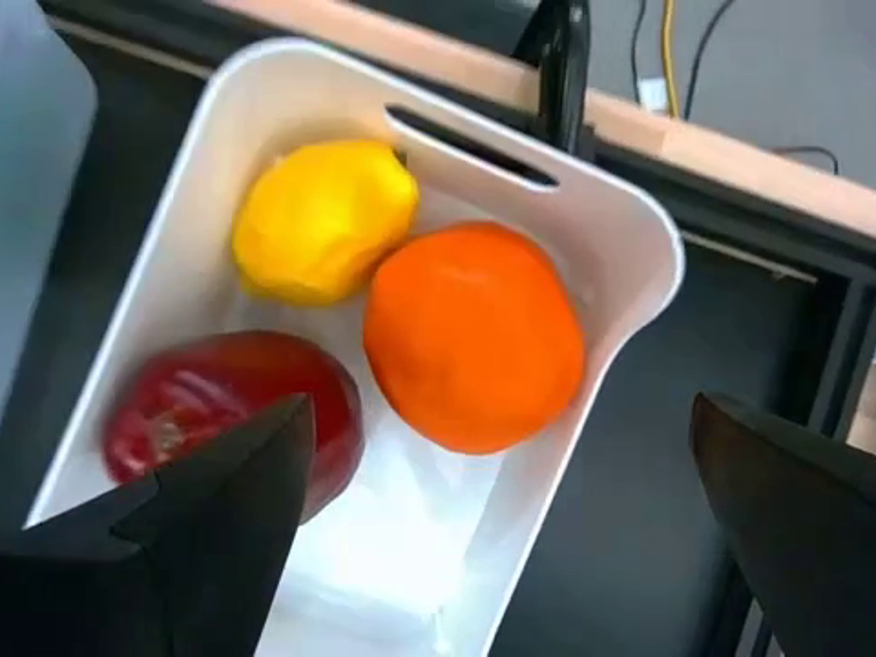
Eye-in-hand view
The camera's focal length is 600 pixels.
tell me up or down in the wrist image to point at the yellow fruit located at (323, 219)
up
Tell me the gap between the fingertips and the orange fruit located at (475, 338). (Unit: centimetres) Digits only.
7.1
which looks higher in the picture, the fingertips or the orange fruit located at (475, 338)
the orange fruit located at (475, 338)
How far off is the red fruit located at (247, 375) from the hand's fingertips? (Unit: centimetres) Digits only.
8.7
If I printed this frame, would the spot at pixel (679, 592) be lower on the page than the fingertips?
yes
